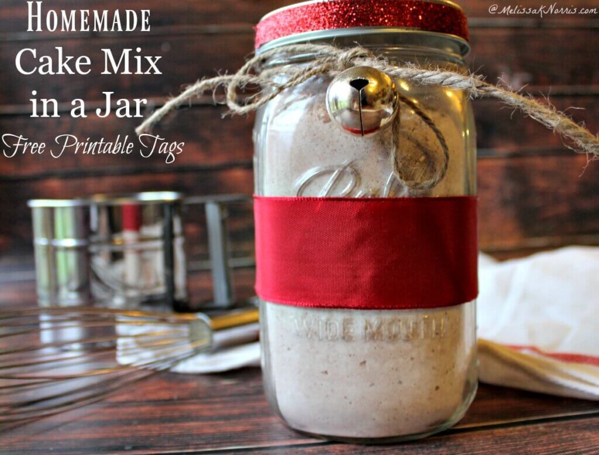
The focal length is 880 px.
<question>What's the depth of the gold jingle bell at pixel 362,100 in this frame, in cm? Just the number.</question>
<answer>35.6</answer>
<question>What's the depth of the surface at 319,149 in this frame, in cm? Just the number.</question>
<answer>37.9</answer>
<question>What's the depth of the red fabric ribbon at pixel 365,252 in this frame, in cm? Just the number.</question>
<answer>38.2</answer>
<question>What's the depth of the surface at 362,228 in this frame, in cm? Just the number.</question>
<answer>38.0</answer>
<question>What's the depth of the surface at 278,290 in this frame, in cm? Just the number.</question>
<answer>39.8</answer>
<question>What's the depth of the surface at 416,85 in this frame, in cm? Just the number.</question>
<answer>38.3</answer>
